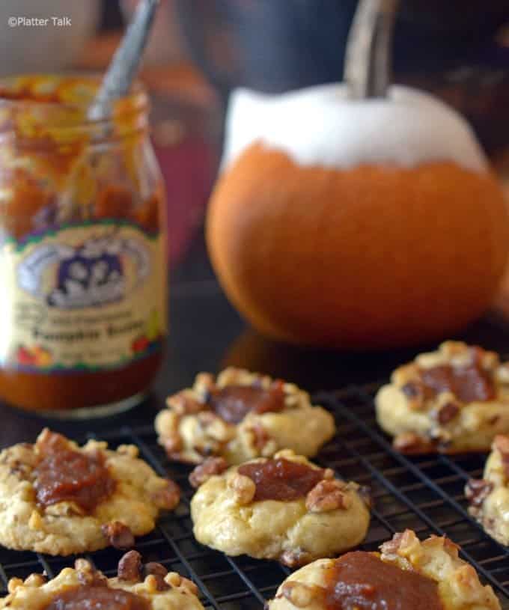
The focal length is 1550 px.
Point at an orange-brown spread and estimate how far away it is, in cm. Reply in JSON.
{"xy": [281, 479], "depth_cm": 52.6}
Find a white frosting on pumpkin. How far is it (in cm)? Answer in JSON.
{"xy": [352, 129], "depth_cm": 64.7}
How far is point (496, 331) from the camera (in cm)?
70.3
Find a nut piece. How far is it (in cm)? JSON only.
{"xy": [327, 497], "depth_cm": 51.4}
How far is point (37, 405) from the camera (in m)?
0.609
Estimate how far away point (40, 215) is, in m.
0.585
